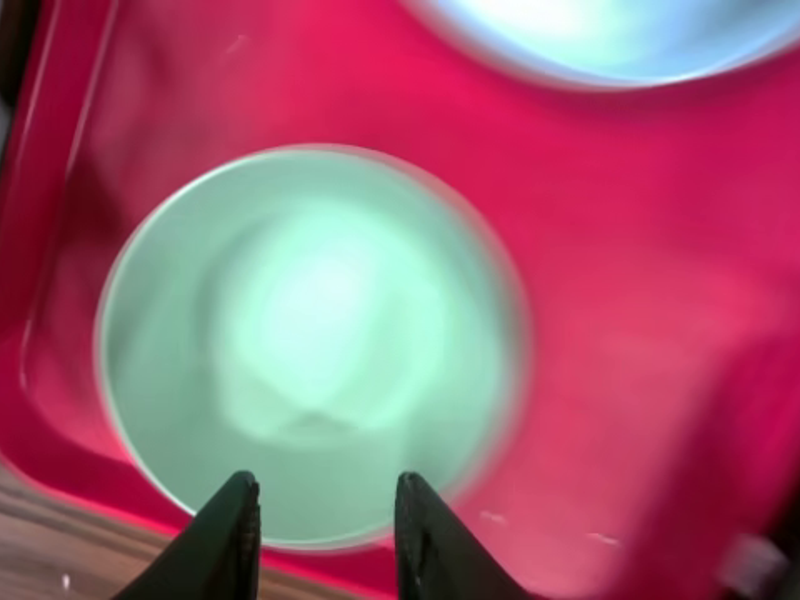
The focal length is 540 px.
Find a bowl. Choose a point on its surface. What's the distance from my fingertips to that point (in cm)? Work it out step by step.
Where the fingertips would meet: pixel (325, 496), depth ≈ 9.5 cm
Bowl: pixel (305, 340), depth ≈ 20.9 cm
Forward = object depth − fingertip depth = 20.9 − 9.5 = 11.4 cm
Right of the fingertips ≈ -0.8 cm
Down from the fingertips ≈ -1.8 cm
Total distance = √(forward² + right² + down²) = √(11.4² + (-0.8)² + (-1.8)²) = 11.6 cm
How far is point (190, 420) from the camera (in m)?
0.20
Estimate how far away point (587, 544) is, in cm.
22.8
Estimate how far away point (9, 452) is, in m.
0.20
